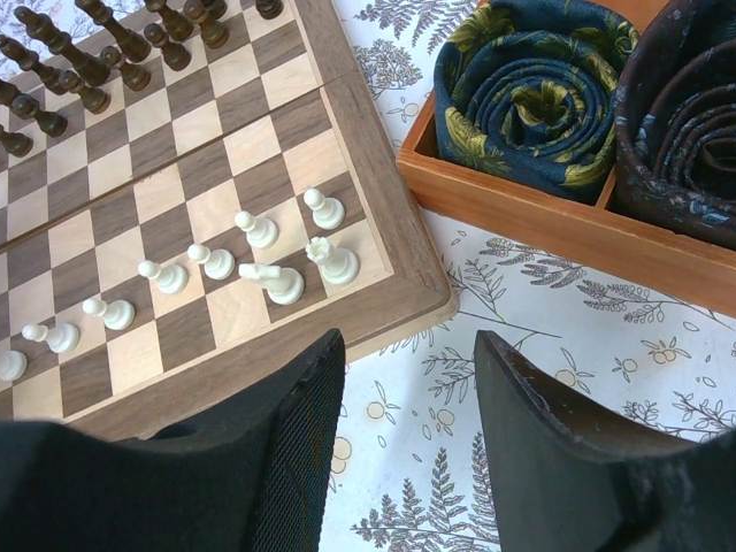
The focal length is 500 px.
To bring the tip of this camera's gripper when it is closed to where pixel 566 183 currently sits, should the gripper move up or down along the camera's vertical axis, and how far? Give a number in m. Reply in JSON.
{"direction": "up", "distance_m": 0.056}

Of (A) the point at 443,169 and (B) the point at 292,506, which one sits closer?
(B) the point at 292,506

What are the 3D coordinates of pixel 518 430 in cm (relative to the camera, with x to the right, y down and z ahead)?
(2.7, 2.8, 8.6)

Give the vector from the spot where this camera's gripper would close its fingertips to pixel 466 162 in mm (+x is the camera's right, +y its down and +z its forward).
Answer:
(29, -68, 59)

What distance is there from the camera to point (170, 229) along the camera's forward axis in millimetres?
283

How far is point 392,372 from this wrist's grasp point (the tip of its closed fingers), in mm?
94

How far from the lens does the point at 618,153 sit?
168mm

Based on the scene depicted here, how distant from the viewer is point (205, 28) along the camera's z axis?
314mm

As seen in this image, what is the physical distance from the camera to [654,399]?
196 mm

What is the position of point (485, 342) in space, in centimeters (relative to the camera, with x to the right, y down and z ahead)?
(3.1, 1.7, 12.6)

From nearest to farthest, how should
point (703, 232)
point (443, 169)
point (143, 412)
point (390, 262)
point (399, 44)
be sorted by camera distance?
point (703, 232)
point (443, 169)
point (390, 262)
point (143, 412)
point (399, 44)

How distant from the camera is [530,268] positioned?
0.232m

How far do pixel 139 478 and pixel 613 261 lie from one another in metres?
0.201

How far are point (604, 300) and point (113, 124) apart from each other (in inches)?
12.13

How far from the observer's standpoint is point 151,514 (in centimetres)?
4.9

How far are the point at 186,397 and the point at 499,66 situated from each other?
8.43 inches

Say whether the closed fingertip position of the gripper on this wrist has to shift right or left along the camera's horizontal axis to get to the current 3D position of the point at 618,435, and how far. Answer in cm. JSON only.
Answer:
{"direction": "right", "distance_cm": 2.3}

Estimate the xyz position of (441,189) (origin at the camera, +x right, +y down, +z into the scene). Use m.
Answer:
(0.033, -0.039, 0.223)

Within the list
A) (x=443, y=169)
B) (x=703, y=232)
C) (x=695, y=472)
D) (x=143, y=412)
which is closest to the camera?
(x=695, y=472)

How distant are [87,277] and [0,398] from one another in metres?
0.078

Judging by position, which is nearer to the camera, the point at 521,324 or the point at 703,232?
the point at 703,232

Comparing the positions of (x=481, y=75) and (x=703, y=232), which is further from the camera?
(x=481, y=75)

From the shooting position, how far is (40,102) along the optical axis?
36.2 centimetres

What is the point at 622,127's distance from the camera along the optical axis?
0.523 ft

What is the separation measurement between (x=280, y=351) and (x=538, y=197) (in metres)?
0.134

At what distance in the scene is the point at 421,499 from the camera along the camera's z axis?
0.216 metres

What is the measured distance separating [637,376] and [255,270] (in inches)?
6.69
